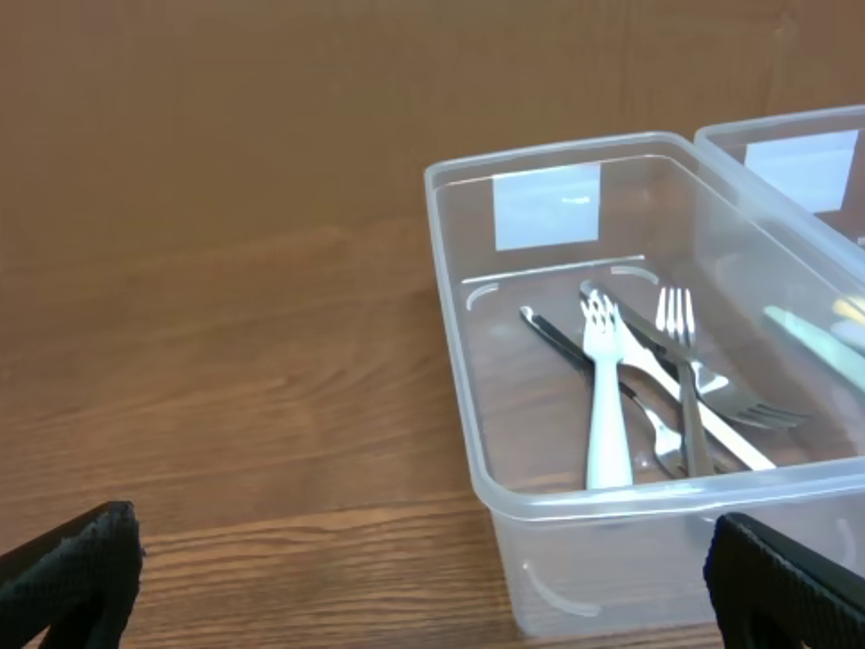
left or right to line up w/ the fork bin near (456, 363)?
right
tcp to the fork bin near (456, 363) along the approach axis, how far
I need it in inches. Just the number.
5.3
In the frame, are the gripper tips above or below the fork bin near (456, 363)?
below
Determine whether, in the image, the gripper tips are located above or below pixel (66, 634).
above
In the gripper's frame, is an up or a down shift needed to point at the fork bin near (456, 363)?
down
